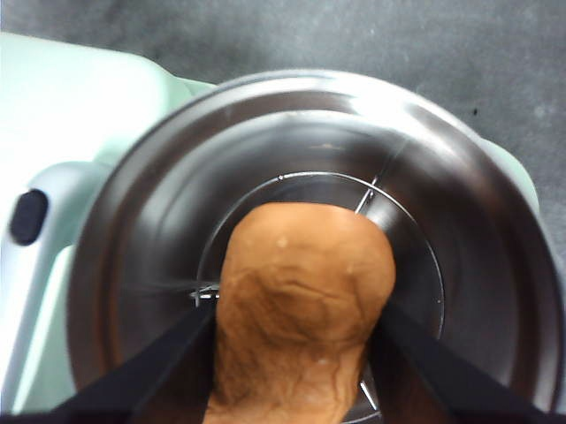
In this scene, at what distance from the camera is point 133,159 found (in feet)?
0.419

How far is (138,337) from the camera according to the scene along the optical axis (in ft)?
0.472

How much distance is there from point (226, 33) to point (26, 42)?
12.5 cm

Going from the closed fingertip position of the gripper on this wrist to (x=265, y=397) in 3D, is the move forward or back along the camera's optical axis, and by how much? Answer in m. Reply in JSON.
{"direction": "back", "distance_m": 0.025}

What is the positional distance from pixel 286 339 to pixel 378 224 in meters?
0.058

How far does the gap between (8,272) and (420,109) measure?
16.7 centimetres

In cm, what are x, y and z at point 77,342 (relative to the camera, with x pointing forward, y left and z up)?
(13.2, 7.0, -4.3)

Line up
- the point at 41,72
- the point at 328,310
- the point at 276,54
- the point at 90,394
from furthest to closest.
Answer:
the point at 276,54, the point at 41,72, the point at 328,310, the point at 90,394

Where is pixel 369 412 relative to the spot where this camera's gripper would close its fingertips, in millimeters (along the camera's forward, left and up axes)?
(15, -26, -40)

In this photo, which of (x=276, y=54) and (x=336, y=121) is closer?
(x=336, y=121)

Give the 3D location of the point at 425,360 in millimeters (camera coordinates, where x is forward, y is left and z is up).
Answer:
(82, -28, -31)

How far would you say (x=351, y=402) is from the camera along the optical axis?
0.332 feet

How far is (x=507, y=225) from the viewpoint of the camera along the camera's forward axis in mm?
111

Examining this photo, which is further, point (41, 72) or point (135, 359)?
point (41, 72)

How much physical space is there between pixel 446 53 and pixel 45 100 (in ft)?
0.761

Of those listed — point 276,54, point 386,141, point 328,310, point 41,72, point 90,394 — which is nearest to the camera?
point 90,394

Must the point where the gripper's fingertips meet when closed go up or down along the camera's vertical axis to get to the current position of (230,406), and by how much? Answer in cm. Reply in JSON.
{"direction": "down", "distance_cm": 1.7}

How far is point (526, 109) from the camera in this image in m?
0.241

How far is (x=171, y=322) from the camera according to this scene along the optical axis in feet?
0.499

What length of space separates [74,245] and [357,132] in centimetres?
9.6

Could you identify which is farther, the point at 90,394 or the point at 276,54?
the point at 276,54

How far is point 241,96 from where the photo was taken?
124 mm

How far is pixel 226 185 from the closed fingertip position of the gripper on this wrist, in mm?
48

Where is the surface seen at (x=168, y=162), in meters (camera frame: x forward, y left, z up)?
(0.130, 0.039, 0.016)

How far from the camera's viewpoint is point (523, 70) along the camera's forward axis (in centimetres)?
24.3

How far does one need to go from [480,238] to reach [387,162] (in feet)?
0.117

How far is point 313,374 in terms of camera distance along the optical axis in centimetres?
9.8
